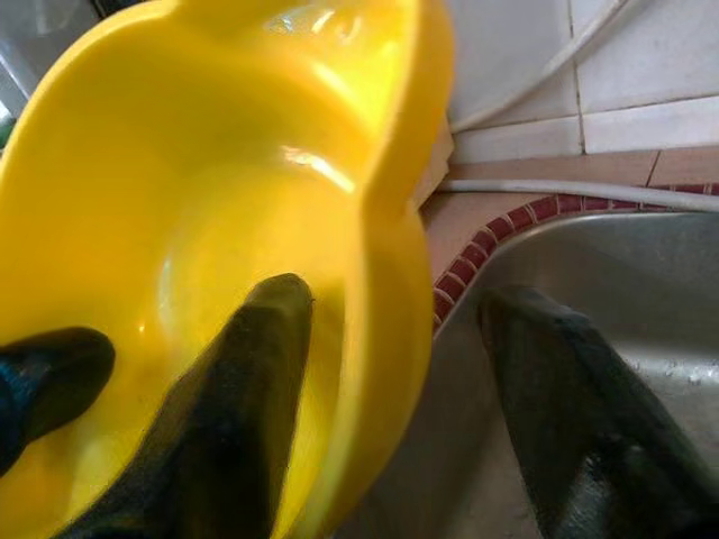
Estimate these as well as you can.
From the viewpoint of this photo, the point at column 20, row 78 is 360 millimeters away.
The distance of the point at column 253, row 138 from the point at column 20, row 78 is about 355 millimeters.
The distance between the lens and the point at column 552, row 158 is 402 millimeters.
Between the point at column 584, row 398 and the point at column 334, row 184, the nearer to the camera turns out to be the point at column 584, row 398.
